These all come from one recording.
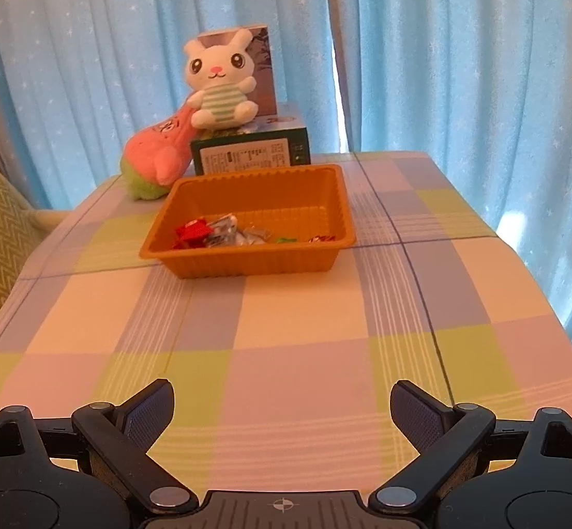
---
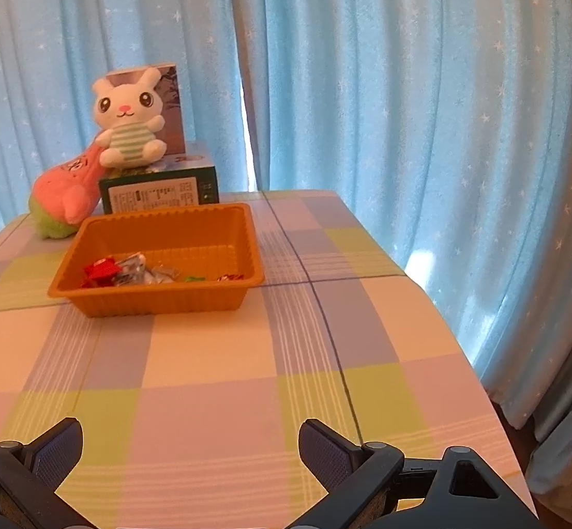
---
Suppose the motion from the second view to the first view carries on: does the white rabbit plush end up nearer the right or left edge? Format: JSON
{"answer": "right"}
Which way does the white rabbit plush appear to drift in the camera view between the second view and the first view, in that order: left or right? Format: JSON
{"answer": "right"}
